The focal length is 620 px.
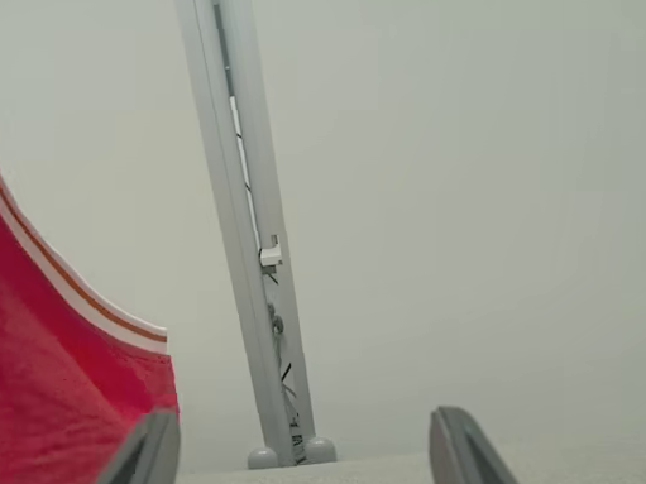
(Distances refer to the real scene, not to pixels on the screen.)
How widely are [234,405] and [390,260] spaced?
252mm

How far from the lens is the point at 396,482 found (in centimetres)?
40.9

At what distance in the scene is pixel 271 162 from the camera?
696 mm

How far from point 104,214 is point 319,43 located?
28.8 centimetres

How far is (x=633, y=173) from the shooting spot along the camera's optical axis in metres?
0.688

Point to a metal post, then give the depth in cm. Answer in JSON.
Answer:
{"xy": [233, 182], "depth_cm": 69.7}

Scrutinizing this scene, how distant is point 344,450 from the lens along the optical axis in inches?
29.62

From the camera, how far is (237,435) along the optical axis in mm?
737

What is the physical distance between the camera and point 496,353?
2.376 feet

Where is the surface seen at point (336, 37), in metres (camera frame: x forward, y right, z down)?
(0.675, 0.013, -0.199)

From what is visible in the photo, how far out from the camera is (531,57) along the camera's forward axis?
2.208 feet

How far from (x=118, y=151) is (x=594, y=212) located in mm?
511

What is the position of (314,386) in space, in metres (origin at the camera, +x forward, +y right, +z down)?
(0.739, -0.010, 0.173)

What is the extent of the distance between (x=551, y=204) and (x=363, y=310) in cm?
23.0

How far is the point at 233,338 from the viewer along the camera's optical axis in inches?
28.28
